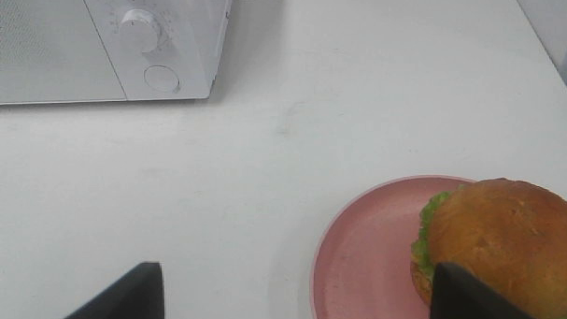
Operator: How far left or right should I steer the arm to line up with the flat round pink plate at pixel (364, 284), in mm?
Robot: Measured sideways from the fingers, the position of the flat round pink plate at pixel (364, 284) is 58 mm to the right.
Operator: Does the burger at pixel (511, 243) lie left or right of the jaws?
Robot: Horizontally, the burger at pixel (511, 243) is offset from the gripper to the right.
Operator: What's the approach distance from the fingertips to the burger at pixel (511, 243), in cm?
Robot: Along where the gripper points, the separation between its tips and the burger at pixel (511, 243) is 15.0 cm.
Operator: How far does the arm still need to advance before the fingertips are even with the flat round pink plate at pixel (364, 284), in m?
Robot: Counting only the direction the gripper points, the flat round pink plate at pixel (364, 284) is ahead of the jaw tips by 0.222 m.
